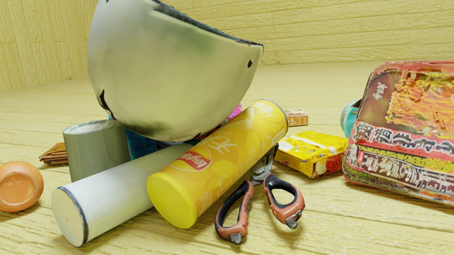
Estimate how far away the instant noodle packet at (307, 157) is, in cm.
51.7
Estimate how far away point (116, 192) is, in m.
0.388
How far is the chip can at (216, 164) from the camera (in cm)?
42.0
